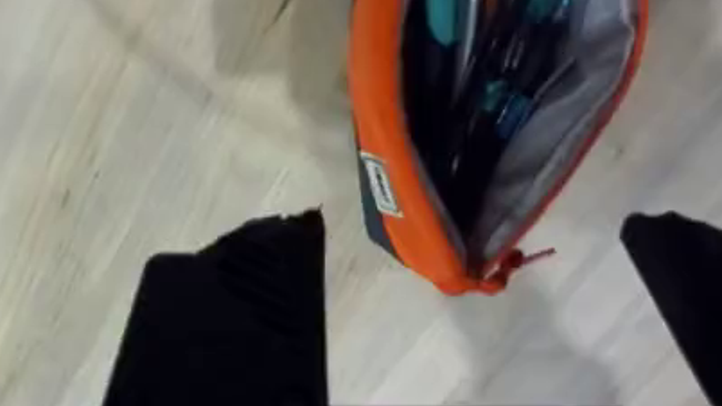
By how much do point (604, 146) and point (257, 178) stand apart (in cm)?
20.4

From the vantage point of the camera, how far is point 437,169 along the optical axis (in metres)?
0.340

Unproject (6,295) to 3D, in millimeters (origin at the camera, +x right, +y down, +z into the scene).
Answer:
(-221, 58, 400)

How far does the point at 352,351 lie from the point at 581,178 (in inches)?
7.17

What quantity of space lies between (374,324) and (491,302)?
0.077 m

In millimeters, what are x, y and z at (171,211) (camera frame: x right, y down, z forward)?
(-113, 5, 384)

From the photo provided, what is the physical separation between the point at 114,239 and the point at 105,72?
4.07 inches

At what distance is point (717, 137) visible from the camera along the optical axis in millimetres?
394

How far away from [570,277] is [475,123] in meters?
0.149

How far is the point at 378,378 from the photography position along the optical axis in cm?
45.1

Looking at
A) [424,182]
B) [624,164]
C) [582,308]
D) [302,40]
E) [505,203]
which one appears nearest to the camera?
[424,182]

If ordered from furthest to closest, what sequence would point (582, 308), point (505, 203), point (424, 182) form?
point (582, 308)
point (505, 203)
point (424, 182)

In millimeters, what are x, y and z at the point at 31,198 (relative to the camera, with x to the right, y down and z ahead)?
(-193, -3, 373)

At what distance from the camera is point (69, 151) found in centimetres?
36.3

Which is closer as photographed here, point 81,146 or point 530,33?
point 530,33

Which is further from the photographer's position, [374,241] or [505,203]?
[374,241]

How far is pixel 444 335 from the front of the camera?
0.440 m

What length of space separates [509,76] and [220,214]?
183mm

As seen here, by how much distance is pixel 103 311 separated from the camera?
1.347 feet

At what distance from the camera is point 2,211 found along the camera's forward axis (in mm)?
375

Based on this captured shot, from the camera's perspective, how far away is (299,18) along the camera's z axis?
0.341m

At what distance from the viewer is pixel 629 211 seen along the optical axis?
16.19 inches

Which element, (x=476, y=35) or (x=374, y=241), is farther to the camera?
(x=374, y=241)
